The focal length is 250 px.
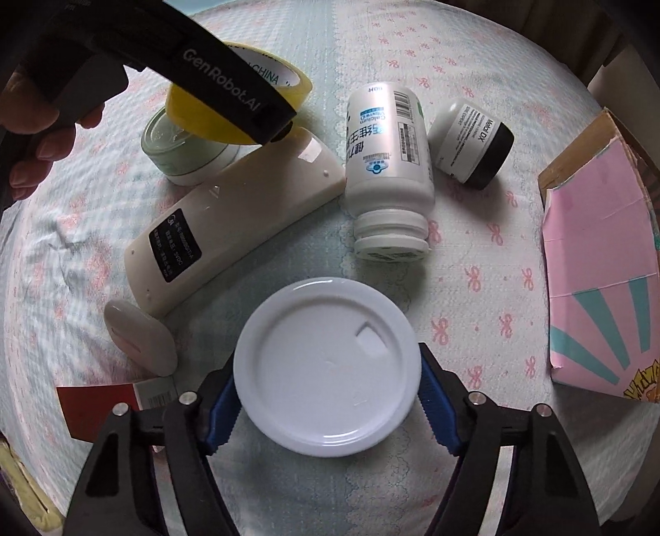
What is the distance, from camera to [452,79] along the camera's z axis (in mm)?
168

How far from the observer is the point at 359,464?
0.121 meters

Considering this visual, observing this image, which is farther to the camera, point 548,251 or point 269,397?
point 548,251

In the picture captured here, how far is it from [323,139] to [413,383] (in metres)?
0.161

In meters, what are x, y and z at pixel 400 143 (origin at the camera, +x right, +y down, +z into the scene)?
(0.034, -0.068, 0.108)

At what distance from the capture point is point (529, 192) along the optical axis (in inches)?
5.82

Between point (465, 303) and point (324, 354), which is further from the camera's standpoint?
point (465, 303)

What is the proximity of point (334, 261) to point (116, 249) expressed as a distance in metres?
0.173

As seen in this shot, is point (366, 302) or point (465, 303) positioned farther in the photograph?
point (465, 303)

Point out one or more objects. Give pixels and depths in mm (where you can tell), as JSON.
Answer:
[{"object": "red card box", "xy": [99, 404]}, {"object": "open pink cardboard box", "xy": [598, 289]}, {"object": "white-lidded round jar", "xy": [328, 367], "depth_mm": 87}, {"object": "small black-capped jar", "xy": [474, 142], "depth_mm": 111}, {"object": "white earbud case", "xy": [140, 338], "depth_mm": 109}, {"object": "white pill bottle", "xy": [386, 165], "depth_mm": 108}]

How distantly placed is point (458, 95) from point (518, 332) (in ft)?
0.688

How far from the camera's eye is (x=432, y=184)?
11.5 cm

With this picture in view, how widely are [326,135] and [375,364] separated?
0.509 ft

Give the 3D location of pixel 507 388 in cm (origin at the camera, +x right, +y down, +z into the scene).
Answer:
(11.7, 7.0, 12.6)

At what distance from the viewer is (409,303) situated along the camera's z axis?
0.139 metres

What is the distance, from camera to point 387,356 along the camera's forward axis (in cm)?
8.7

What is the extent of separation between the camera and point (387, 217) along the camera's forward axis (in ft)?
0.367

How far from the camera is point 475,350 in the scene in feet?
0.433
